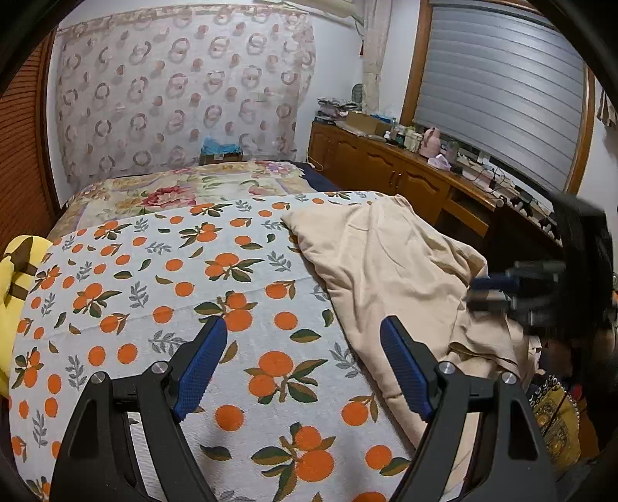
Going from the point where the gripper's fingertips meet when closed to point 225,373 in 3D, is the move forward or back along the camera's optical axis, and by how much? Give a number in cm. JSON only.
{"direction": "forward", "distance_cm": 3.2}

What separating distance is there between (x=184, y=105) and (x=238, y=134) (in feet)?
1.813

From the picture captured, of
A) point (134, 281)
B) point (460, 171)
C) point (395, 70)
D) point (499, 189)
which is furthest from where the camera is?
point (395, 70)

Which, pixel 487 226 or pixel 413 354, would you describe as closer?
pixel 413 354

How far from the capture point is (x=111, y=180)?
0.937 metres

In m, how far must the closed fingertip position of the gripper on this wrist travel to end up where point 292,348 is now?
0.075

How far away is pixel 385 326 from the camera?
4.11 inches

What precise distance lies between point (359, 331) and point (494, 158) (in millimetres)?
1747

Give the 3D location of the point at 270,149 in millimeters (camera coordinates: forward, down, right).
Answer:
(1989, -1005, -312)

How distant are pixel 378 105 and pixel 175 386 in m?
2.353

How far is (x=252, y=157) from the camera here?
1.953 m

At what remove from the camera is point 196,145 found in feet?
5.478

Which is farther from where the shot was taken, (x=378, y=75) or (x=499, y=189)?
(x=378, y=75)

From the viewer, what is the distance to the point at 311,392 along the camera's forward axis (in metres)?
0.166

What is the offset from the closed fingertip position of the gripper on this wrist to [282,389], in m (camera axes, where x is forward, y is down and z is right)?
(0.033, 0.064, -0.017)

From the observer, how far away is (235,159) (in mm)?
1682

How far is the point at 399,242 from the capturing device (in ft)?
1.015

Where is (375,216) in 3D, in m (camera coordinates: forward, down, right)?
(0.355, -0.068, 0.110)

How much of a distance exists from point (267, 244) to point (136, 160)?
1.918 metres

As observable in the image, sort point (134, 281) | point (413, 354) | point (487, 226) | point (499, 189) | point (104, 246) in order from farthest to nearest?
1. point (499, 189)
2. point (487, 226)
3. point (104, 246)
4. point (134, 281)
5. point (413, 354)

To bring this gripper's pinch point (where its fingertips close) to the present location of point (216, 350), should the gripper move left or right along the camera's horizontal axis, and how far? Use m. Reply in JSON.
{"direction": "left", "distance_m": 0.040}

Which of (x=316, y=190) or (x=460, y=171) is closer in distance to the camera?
(x=316, y=190)

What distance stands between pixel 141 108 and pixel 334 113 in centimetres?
162.5

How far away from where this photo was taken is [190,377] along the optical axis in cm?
7.2

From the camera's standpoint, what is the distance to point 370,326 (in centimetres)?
20.2

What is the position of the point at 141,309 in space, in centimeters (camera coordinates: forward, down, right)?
(18.5, 4.7, -15.5)

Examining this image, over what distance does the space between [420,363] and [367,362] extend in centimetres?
12.0
